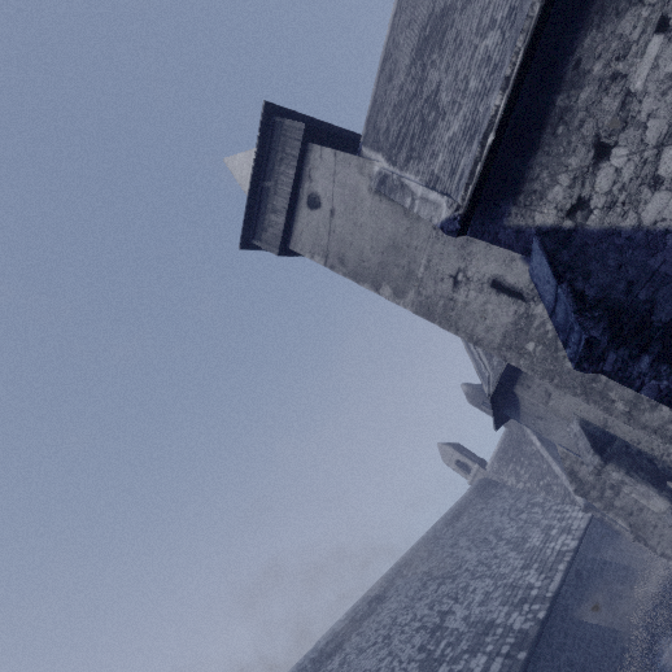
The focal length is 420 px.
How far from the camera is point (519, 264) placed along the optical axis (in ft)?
27.0

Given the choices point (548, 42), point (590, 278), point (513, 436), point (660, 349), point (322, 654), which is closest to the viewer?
point (660, 349)

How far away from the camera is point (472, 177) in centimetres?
550

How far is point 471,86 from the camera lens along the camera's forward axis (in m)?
6.49

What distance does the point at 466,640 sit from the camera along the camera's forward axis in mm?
15085

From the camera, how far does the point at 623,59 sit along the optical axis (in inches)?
190

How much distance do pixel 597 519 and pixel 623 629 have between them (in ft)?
19.2

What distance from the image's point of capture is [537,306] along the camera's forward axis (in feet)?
26.7

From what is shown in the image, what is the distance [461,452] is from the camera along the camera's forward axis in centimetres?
3252

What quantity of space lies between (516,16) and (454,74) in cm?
164

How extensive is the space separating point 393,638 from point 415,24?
20.8 m

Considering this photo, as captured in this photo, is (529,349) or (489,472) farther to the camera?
(489,472)

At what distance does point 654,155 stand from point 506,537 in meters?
21.2

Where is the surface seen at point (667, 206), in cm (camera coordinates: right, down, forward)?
(382, -149, 476)

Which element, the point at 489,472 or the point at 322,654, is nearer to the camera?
the point at 322,654

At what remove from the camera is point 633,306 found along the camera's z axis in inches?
181

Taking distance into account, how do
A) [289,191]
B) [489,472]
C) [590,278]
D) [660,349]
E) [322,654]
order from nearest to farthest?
[660,349]
[590,278]
[289,191]
[322,654]
[489,472]

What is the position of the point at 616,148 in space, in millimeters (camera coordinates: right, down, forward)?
(3396, -2267, 4986)

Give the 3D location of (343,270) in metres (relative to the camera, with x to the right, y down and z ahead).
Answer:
(0.21, -1.81, 11.42)

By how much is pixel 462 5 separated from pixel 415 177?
2874mm

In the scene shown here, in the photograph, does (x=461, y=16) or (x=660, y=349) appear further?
(x=461, y=16)

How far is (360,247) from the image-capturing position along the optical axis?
10898 mm

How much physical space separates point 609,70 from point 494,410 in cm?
1115
